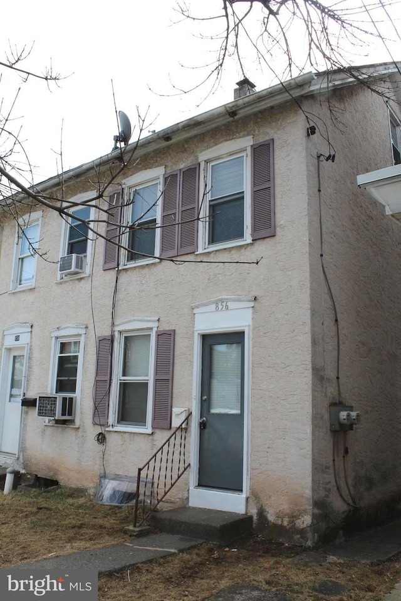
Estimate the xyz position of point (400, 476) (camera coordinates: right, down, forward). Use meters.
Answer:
(3.13, 2.76, 8.11)

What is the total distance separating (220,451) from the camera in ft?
22.7

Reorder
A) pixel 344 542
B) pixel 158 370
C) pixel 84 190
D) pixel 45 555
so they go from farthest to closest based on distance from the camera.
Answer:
pixel 84 190 > pixel 158 370 > pixel 344 542 > pixel 45 555

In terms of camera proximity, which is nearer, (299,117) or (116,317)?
(299,117)

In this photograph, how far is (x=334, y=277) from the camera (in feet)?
23.1

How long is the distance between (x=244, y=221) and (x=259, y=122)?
4.81 ft

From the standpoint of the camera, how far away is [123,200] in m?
8.88

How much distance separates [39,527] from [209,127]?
6057 mm

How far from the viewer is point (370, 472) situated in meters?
7.25

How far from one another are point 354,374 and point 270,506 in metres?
2.18

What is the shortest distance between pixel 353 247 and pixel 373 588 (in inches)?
182

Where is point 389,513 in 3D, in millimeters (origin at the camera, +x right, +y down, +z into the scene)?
(2783, 3133, 7633)

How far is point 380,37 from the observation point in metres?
4.91

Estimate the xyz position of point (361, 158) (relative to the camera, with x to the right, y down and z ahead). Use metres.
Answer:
(2.65, -2.34, 8.50)

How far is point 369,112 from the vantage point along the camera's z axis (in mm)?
9148

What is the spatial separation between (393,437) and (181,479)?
338cm

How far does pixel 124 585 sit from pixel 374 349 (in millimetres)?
4974

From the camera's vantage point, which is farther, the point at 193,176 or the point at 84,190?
the point at 84,190

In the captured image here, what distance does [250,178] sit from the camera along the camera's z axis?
7.41m

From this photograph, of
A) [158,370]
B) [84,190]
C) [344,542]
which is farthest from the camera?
[84,190]

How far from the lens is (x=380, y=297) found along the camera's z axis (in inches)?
326

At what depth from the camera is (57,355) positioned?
9516 millimetres

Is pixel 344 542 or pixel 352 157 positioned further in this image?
pixel 352 157
